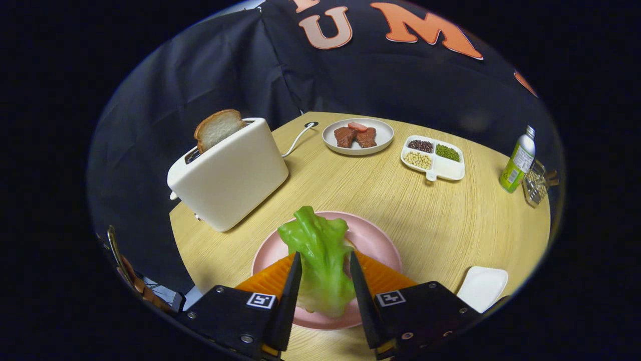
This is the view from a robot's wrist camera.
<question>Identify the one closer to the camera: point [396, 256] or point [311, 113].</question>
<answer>Point [396, 256].</answer>
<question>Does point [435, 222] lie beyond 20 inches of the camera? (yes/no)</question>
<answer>No.</answer>
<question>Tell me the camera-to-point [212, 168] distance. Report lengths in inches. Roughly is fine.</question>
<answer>About 8 inches.</answer>
